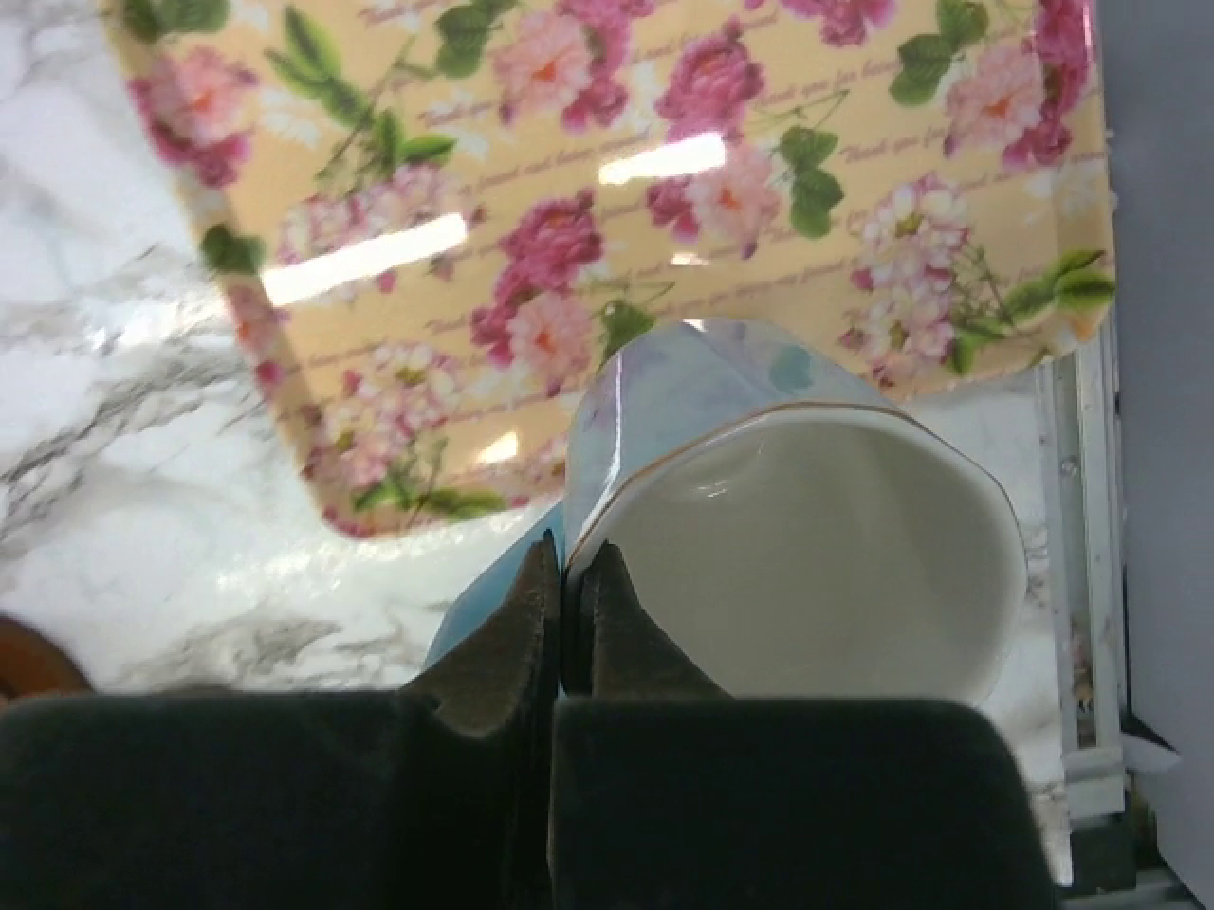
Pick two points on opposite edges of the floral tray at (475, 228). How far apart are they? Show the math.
Actual size ≈ 30.9 cm
Edge pixels: (209, 268), (1112, 268)
Apparent size = 1112 - 209 = 903 px
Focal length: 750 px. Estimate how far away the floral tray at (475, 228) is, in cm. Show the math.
Depth = focal length · actual size / apparent size = 750 · 30.9 / 903 = 25.7 cm
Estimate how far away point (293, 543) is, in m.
0.31
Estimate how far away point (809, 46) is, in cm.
24.0
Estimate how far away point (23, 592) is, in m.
0.32
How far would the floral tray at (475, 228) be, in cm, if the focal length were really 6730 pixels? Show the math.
Depth = focal length · actual size / apparent size = 6730 · 30.9 / 903 = 230.3 cm
